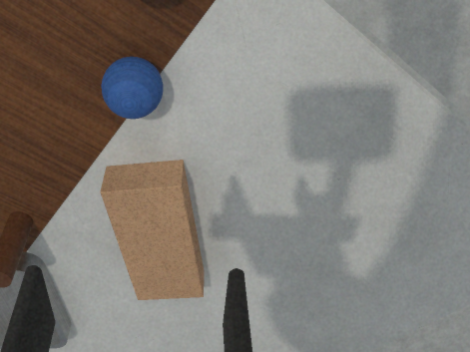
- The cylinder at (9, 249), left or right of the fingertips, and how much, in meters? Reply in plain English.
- Should be 0.130m to the left.
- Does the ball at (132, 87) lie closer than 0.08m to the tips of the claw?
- No
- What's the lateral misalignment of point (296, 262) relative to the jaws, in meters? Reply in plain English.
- 0.117m to the right, roughly.
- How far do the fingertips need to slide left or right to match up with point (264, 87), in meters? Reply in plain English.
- Maybe 0.066m to the right.
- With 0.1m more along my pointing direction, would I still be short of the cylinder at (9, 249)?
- Yes
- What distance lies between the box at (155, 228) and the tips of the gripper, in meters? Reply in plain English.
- Roughly 0.277m.
